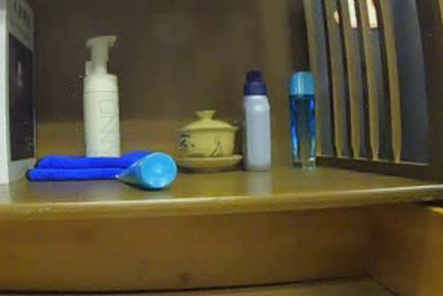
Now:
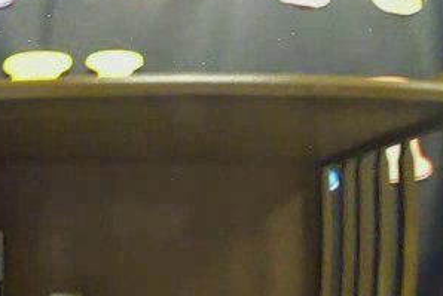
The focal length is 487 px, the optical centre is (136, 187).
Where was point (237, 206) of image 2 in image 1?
out of view
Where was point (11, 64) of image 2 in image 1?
out of view
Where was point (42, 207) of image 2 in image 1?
out of view
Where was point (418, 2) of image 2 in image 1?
out of view
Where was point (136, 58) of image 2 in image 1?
out of view
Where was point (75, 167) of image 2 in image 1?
out of view
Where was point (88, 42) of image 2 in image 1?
out of view
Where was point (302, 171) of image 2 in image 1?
out of view
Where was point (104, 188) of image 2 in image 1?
out of view
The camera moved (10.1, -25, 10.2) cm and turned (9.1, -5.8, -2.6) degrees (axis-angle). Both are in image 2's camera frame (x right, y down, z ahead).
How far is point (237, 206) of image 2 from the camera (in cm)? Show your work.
In image 1: out of view, so can't triangulate
Depth ≈ 60.1 cm
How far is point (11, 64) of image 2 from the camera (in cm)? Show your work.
In image 1: out of view, so can't triangulate
Depth ≈ 105.3 cm
